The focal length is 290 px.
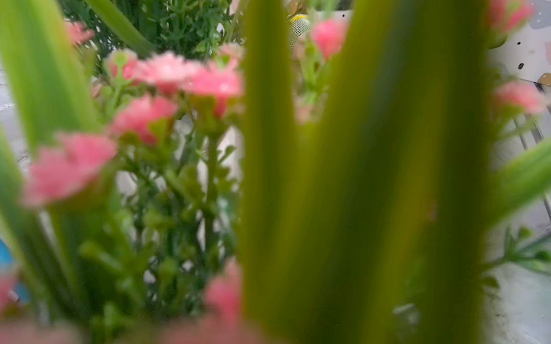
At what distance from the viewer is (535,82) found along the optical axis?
413mm

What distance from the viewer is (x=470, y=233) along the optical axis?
0.043 metres

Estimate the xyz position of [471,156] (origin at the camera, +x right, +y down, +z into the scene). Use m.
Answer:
(0.025, -0.002, 0.042)

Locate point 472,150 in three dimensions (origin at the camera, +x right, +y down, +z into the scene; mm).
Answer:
(25, -3, 42)

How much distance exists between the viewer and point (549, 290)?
0.217m

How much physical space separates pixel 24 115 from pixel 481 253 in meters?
0.068

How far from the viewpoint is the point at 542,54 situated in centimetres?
39.7

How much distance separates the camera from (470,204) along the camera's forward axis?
43 mm

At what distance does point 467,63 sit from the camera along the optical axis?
40 mm

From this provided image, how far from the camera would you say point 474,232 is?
0.142ft

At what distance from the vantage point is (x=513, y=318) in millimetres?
198

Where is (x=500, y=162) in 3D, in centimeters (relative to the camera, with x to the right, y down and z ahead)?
(3.4, -0.2, 4.9)

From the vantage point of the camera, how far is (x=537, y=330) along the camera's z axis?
19.6 cm
